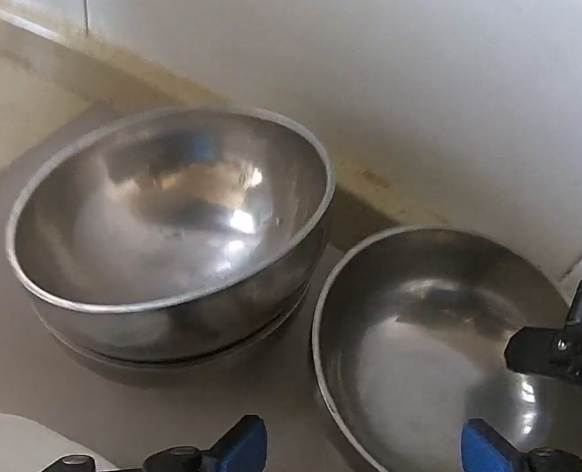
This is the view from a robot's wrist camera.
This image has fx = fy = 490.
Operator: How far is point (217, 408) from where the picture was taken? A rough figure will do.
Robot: 0.17 m
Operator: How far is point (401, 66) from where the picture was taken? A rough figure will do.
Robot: 0.16 m
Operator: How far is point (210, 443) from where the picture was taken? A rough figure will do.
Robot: 0.16 m
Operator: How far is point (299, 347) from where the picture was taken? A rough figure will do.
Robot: 0.19 m
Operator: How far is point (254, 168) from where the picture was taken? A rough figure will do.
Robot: 0.17 m
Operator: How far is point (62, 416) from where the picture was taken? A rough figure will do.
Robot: 0.16 m
